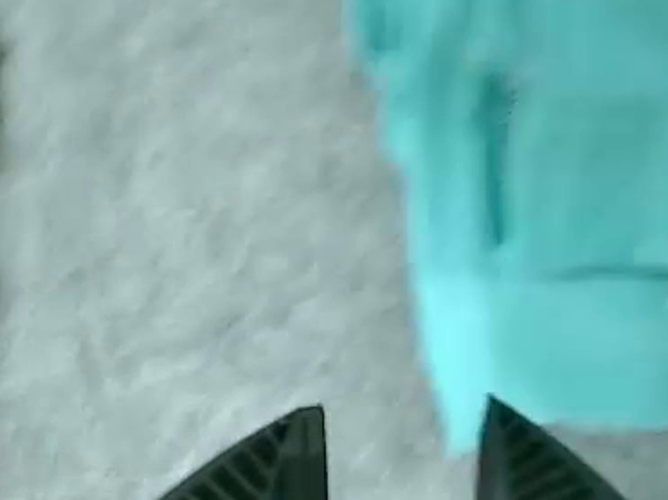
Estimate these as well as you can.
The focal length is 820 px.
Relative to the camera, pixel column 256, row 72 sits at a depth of 19.8 centimeters.
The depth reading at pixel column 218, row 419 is 21.4 centimeters.
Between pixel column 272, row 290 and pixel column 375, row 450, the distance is 5.1 centimeters.
